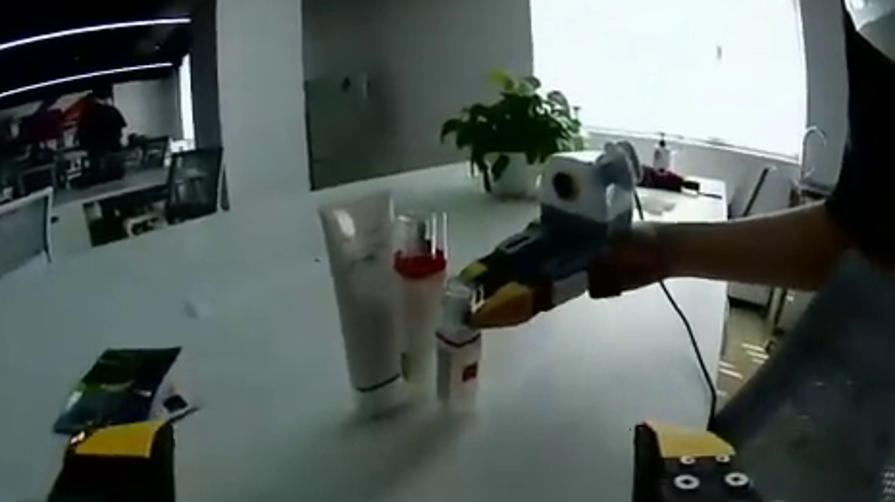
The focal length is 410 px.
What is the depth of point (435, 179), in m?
1.389
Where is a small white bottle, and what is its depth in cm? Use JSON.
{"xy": [459, 343], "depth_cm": 28.3}
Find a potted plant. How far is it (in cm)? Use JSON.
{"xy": [512, 131], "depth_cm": 101.5}
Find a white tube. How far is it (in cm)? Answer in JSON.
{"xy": [355, 227], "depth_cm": 27.5}
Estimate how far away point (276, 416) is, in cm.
32.1
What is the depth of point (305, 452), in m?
0.281
